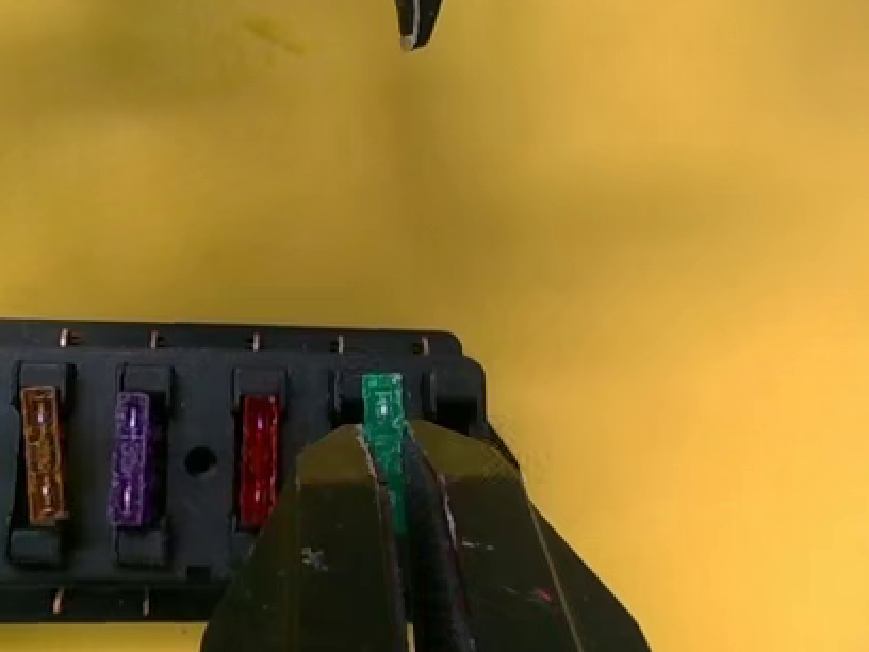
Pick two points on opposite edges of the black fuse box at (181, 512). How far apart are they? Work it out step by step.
Actual size ≈ 4.9 cm
Opposite edges: (181, 324), (181, 618)
Size in the image = 618 - 324 = 294 px
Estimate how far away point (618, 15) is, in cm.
17.9
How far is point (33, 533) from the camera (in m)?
0.12
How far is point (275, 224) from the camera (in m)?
0.17
